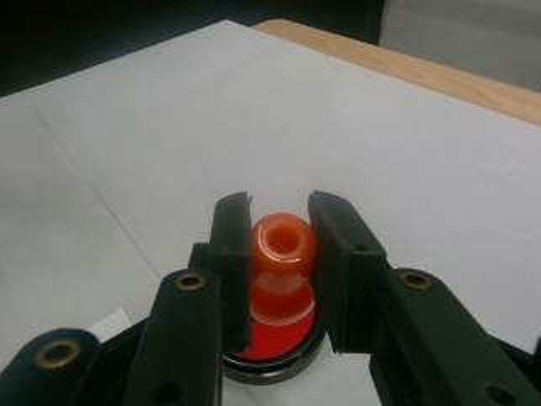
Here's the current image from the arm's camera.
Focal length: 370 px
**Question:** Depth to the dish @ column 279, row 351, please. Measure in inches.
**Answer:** about 6.5 inches

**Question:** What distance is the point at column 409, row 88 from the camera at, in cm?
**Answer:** about 36.4 centimeters

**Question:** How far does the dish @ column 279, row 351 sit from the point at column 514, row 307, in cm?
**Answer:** about 12.3 centimeters

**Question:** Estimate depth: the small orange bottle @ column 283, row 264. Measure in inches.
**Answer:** about 3.5 inches

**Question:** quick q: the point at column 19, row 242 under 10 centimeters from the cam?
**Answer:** no

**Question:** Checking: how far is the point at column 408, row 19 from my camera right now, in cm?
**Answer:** about 154.3 centimeters

